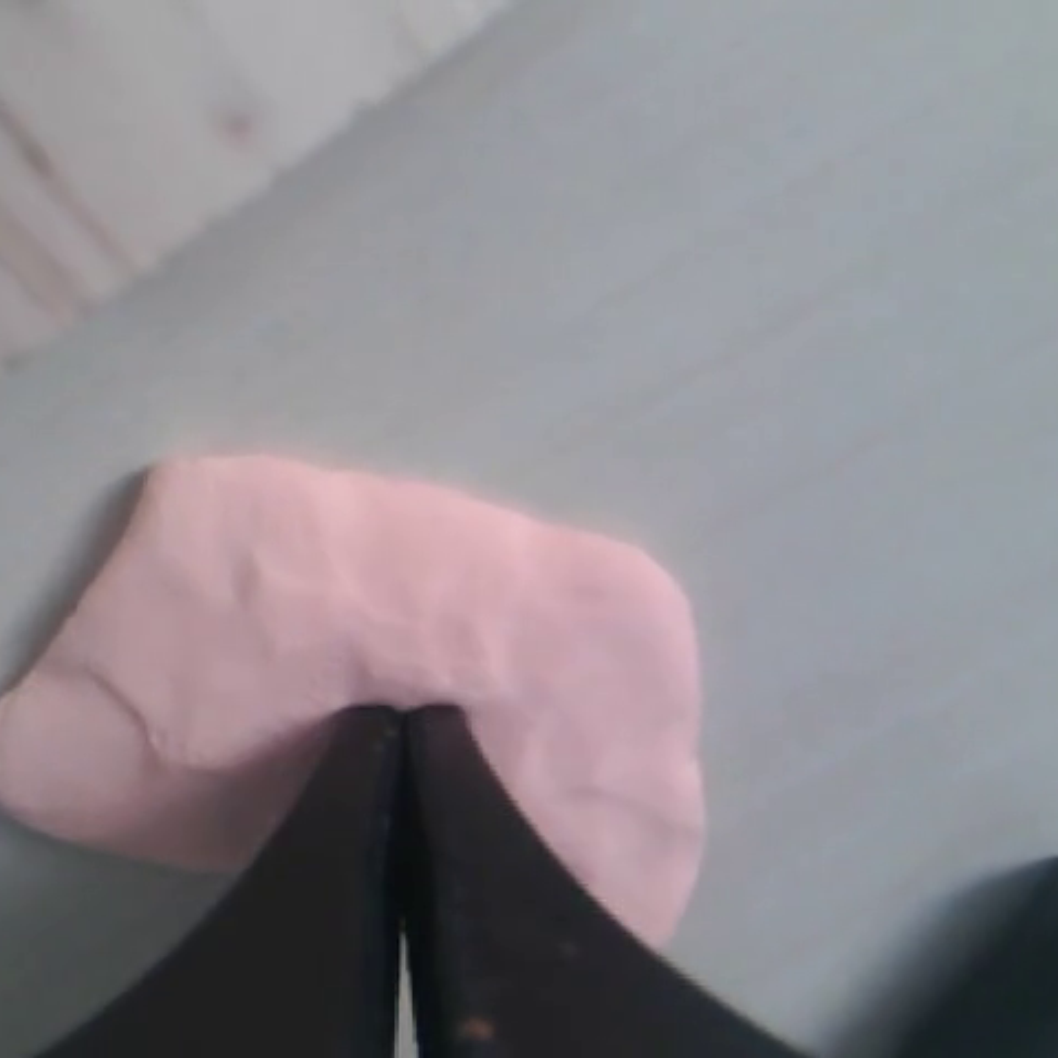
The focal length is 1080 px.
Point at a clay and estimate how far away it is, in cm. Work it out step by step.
Position in the image: (274, 594)
Endpoints: (58, 635), (694, 737)
Apparent size = √((694 − 58)² + (737 − 635)²) = 644 px
Real size ≈ 7.2 cm
Depth = focal length × real size / apparent size = 1080 × 7.2 / 644 = 12.1 cm
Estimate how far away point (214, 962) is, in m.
0.070
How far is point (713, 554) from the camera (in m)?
0.123
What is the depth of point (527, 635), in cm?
11.6
